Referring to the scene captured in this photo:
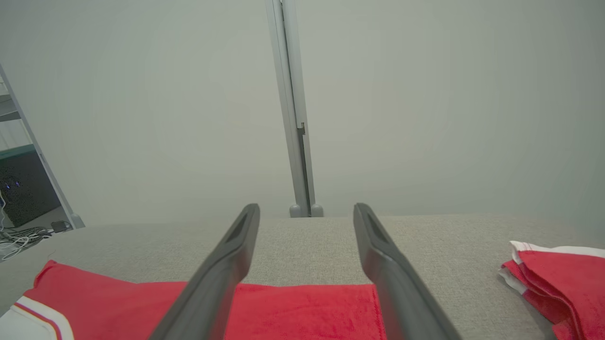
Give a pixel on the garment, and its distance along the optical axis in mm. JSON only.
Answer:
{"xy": [302, 311], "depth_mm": 222}

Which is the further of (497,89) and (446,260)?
(497,89)

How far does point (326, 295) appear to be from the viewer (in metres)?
0.232

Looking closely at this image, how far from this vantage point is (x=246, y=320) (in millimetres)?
222

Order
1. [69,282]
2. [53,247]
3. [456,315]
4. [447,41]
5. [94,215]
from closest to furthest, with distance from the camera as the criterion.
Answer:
1. [456,315]
2. [69,282]
3. [53,247]
4. [447,41]
5. [94,215]

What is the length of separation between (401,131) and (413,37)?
0.220m

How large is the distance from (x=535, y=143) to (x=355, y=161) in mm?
457

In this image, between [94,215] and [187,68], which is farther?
[94,215]

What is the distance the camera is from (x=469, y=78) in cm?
54.8

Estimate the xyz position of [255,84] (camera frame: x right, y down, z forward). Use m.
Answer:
(-0.127, -0.287, 0.644)

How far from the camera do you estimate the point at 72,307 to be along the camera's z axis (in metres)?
0.235

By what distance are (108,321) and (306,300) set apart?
19.2cm

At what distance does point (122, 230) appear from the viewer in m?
0.487

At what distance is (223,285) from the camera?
0.070 meters

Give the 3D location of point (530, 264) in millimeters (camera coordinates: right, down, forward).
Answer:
(218, 73, 213)

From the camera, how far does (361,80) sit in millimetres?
595

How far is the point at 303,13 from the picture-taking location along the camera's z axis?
22.14 inches

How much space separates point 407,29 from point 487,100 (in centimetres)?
26.2
